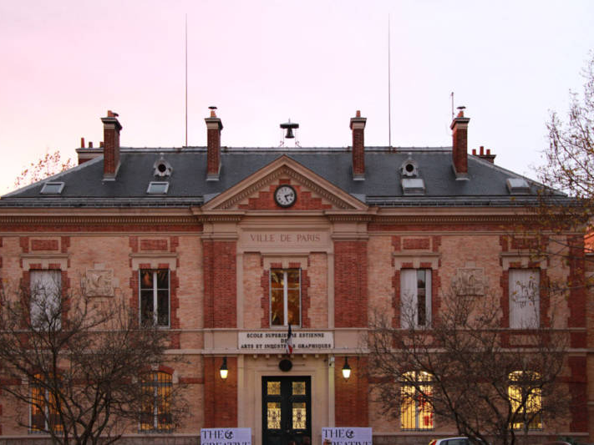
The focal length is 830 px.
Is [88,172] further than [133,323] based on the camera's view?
Yes

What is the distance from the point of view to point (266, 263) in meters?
30.3

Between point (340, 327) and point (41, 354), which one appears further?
point (340, 327)

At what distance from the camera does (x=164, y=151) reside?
3407 centimetres

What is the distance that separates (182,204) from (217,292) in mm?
3510

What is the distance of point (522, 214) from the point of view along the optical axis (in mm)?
29993

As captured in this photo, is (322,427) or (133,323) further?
(322,427)

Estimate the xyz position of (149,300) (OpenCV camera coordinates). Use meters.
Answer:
(-5.39, 2.83, 30.32)

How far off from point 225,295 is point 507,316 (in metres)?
10.2

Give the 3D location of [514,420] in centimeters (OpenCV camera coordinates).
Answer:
(563, 513, 2164)

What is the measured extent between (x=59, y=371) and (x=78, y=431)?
8.00 meters

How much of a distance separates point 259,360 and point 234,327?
1.47 metres

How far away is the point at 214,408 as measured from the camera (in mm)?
29362

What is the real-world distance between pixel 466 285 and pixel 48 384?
15.3 m

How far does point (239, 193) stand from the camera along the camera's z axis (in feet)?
98.6

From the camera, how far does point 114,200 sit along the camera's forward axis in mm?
30525

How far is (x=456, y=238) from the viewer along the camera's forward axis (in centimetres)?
3056

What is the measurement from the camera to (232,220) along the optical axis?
3006 cm

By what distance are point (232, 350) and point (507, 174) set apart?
12.8m

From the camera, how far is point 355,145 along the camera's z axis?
3240 cm

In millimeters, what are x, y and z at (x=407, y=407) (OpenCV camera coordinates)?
(3559, 5986, 26930)
